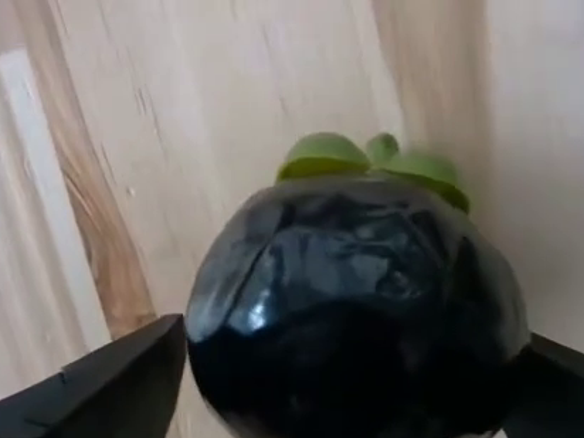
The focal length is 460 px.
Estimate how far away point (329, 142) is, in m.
0.115
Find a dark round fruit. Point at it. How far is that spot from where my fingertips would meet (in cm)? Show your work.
Where the fingertips would meet: at (341, 339), depth ≈ 11.0 cm
Dark round fruit: at (357, 330), depth ≈ 7.0 cm
Ahead = object depth - fingertip depth = 7.0 - 11.0 = -4.0 cm
Right of the fingertips ≈ -0.1 cm
Down from the fingertips ≈ -0.8 cm
Distance = √(ahead² + right² + down²) = √((-4.0)² + (-0.1)² + (-0.8)²) = 4.1 cm
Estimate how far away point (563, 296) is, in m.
0.124
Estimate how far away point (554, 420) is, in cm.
7.9
